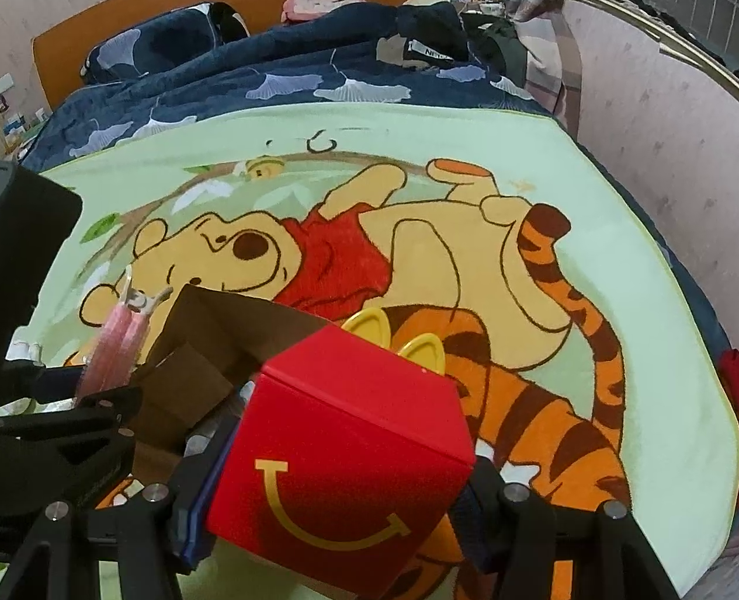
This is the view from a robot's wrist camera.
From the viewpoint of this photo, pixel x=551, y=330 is 44.5 cm away.
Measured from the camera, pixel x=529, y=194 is 61.6 cm away.
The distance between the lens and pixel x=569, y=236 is 55.7 cm.
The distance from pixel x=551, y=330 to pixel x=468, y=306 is 12.4 cm.
